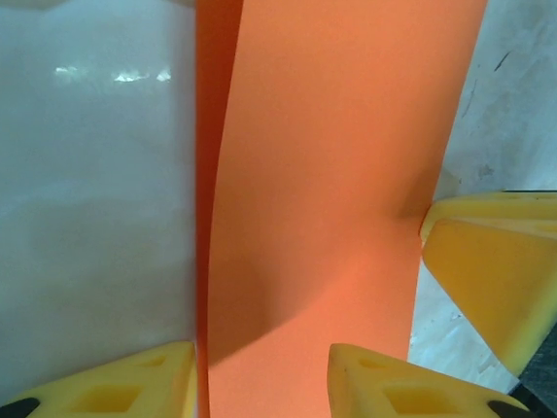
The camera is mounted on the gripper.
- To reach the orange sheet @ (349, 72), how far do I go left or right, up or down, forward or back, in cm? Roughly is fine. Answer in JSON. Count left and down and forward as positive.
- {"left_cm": -2, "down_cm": -6, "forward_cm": 3}
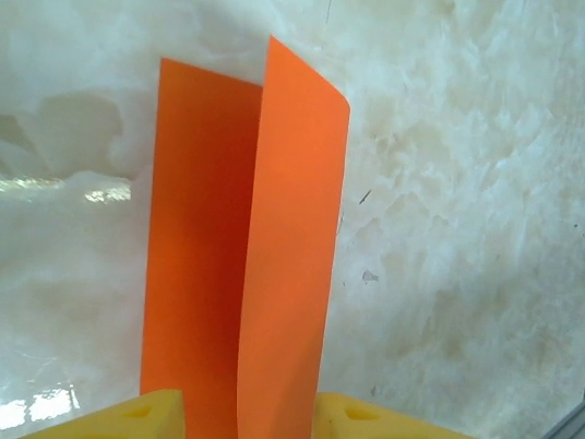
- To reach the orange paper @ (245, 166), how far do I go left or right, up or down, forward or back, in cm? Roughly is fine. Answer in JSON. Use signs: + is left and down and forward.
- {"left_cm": 0, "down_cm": -3, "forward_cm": 10}
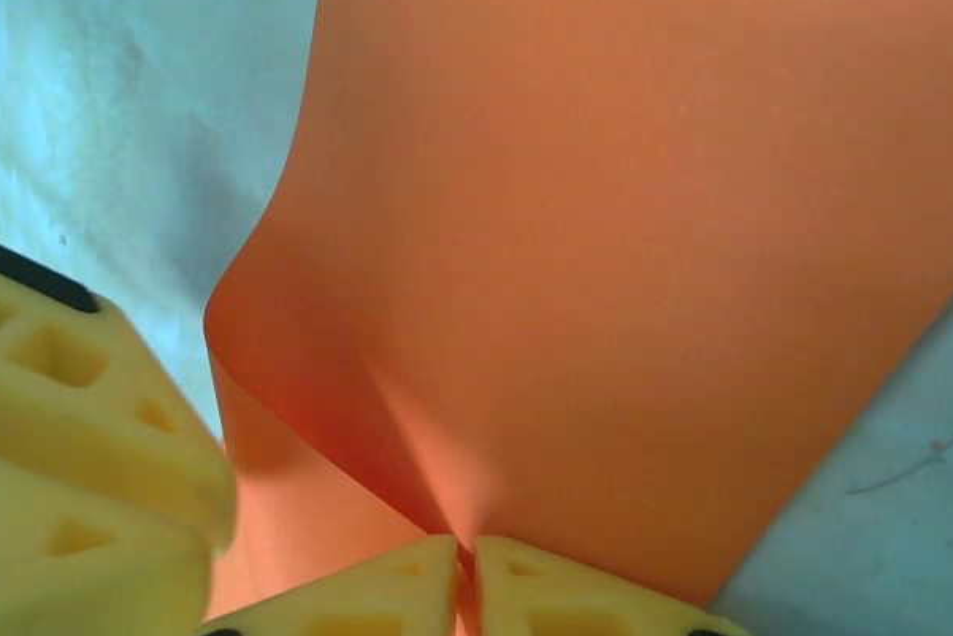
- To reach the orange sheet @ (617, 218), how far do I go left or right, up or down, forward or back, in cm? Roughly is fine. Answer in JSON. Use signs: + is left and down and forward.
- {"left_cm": -2, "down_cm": -5, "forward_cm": 0}
